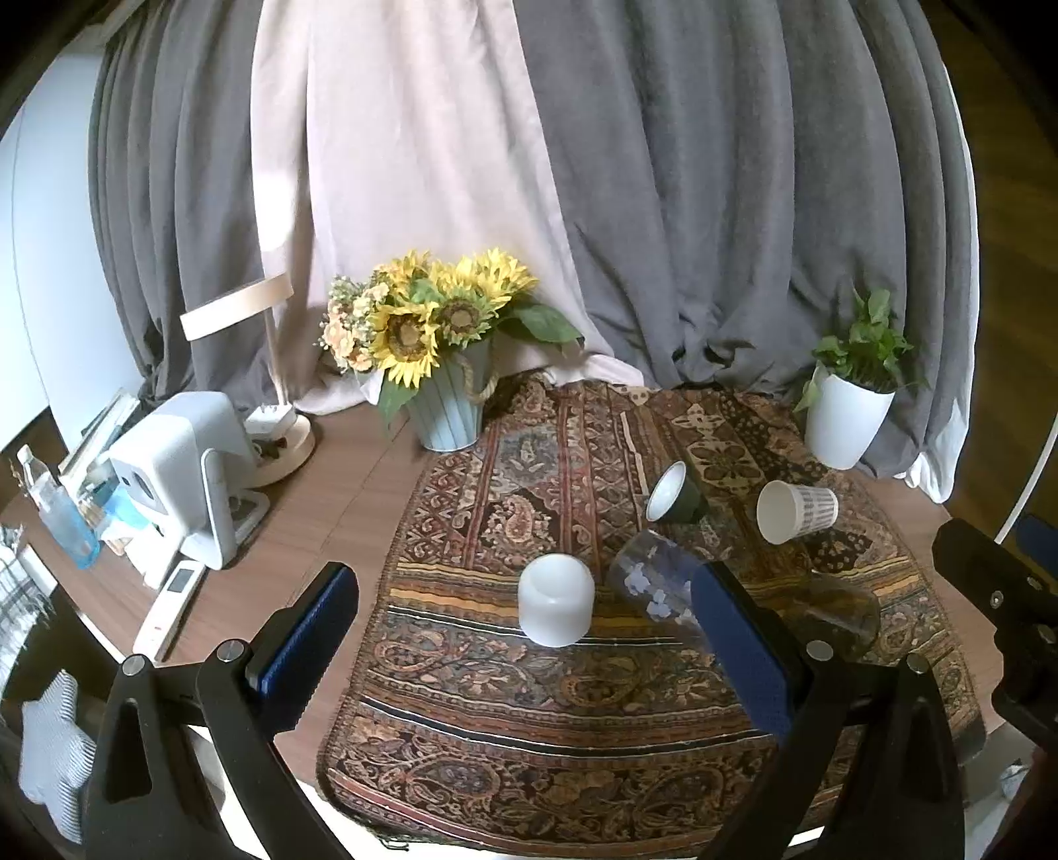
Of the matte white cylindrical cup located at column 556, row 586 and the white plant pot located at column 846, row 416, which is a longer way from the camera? the white plant pot
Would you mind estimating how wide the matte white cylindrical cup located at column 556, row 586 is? 0.061 m
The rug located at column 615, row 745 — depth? 0.248 m
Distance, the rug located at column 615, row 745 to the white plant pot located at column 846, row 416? 0.512 m
